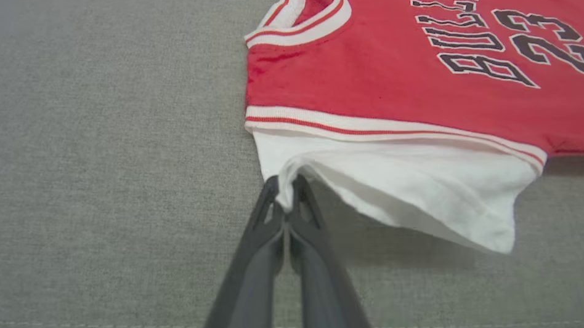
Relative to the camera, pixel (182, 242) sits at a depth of 15.1 centimeters.
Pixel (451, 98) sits 21.3 centimeters from the camera.
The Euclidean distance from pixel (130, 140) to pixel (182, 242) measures 7.3 centimeters.
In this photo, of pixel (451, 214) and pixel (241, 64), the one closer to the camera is pixel (451, 214).
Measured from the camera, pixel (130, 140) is 17.6 centimeters away.
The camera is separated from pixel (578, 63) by 25.3 centimeters.
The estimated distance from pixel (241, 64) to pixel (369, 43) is 10.3 centimeters.
